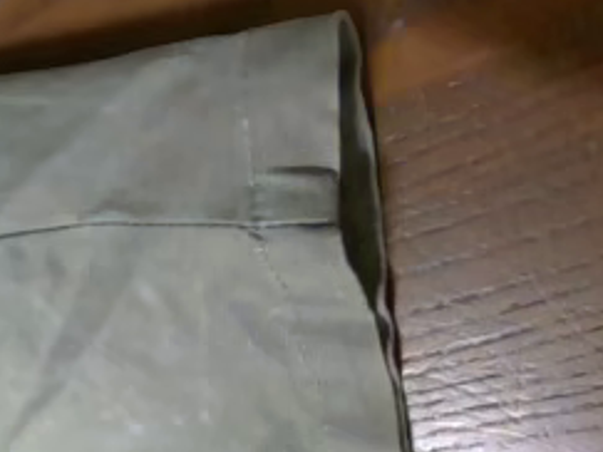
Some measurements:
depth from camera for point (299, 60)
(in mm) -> 164 mm.
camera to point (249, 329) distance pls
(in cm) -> 17.5 cm.
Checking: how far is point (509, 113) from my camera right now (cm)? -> 15.5 cm.
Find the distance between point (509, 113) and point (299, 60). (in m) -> 0.041 m.
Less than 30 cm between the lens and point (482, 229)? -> Yes.
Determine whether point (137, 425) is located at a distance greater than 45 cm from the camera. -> No.
